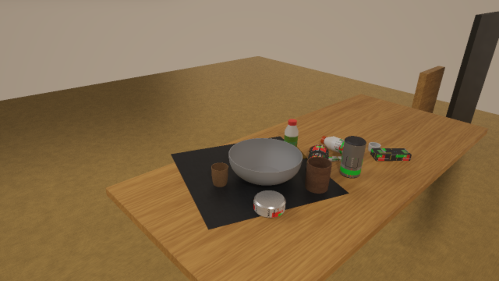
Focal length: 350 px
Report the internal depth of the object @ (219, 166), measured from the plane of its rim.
Approximately 55 mm.
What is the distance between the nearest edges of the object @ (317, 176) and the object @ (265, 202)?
Approximately 110 mm.
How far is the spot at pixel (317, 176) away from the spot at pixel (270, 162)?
Approximately 205 mm.
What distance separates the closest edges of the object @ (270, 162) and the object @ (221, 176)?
Approximately 8 mm.
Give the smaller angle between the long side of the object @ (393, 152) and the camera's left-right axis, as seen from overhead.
Approximately 4°.
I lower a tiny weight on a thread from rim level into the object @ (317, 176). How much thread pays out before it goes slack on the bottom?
Approximately 77 mm.
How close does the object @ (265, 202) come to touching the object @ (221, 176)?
Approximately 122 mm.
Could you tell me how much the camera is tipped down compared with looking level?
Approximately 25°.
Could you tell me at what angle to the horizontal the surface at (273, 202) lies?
Approximately 1°.
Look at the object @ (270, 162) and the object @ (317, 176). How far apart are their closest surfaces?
Approximately 16 mm.
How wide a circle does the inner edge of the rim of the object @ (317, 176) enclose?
Approximately 66 mm.
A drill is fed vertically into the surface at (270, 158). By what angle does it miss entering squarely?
Approximately 37°.
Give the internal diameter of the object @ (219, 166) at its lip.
Approximately 47 mm.
